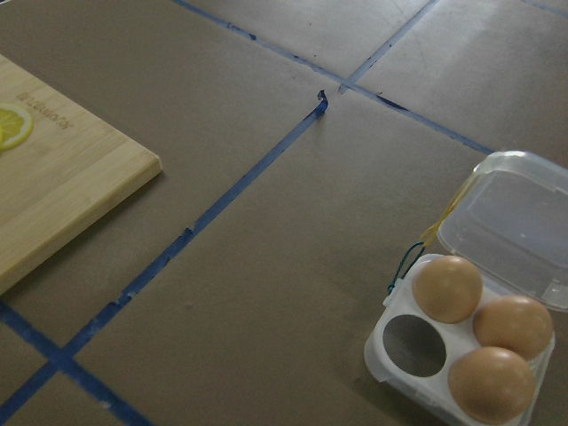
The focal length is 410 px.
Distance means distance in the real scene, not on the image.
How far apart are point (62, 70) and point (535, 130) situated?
1.605 ft

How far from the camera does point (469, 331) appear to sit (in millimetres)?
283

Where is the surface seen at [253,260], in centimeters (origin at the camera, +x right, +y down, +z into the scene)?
(-2.5, 3.6, 32.9)

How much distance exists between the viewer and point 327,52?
1.518 ft

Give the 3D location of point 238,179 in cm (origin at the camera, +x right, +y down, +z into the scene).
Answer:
(-4.1, -3.2, 36.6)

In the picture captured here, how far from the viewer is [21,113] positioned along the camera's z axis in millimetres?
368

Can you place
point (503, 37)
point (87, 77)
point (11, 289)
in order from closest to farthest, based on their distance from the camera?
1. point (11, 289)
2. point (87, 77)
3. point (503, 37)

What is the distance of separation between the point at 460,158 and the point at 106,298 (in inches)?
13.19

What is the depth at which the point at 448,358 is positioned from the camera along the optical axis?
0.894ft

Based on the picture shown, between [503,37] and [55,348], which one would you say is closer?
[55,348]

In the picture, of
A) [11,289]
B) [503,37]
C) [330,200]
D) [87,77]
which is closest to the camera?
[11,289]

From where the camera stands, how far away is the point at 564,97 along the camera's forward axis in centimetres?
45.3

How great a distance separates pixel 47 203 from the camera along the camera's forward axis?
318 mm

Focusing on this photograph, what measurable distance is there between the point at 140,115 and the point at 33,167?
0.347 feet

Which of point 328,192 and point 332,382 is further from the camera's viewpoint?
point 328,192

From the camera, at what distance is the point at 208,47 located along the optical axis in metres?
0.455

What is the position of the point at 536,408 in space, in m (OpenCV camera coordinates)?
(0.174, 0.133, 0.282)

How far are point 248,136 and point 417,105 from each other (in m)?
0.182

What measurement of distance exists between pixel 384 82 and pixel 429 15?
0.147 meters

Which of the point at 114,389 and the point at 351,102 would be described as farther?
the point at 351,102

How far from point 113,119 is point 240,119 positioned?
12.1 cm

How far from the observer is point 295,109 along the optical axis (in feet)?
1.360

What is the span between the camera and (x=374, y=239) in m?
0.345
